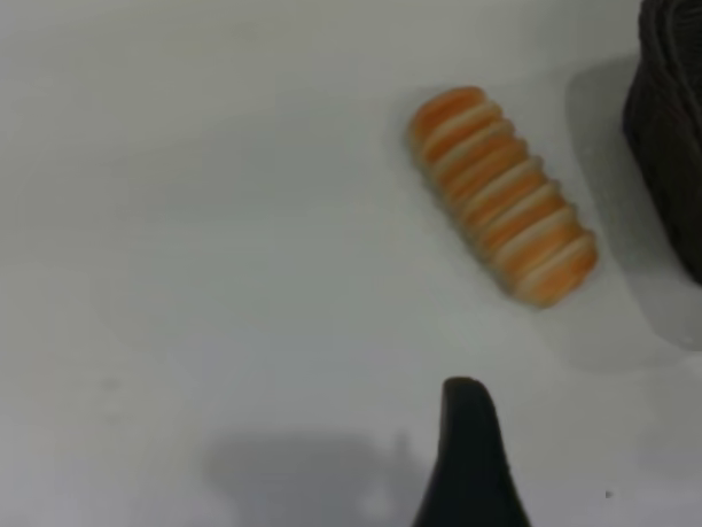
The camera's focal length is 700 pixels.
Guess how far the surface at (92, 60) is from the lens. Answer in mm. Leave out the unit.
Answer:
475
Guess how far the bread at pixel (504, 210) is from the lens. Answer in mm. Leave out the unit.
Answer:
417
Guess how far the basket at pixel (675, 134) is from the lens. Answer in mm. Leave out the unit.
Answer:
387
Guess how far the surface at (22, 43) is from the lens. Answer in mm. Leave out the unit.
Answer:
477
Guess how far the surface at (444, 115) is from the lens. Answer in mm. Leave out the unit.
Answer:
434
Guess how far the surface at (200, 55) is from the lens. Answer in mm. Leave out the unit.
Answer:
479
